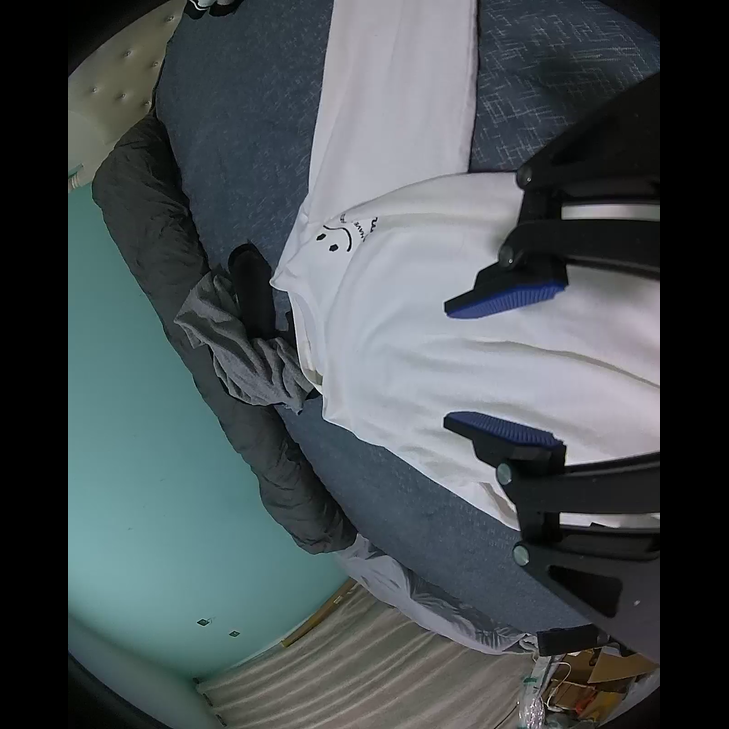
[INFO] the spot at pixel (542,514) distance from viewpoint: 0.065 m
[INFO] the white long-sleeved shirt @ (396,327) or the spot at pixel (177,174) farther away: the spot at pixel (177,174)
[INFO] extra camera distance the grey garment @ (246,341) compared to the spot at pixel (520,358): 0.323 m
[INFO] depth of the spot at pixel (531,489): 0.065 m
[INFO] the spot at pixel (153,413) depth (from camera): 0.815 m
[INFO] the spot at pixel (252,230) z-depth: 0.394 m
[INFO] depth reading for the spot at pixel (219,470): 1.020 m
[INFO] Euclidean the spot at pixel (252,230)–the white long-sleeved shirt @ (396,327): 0.324 m
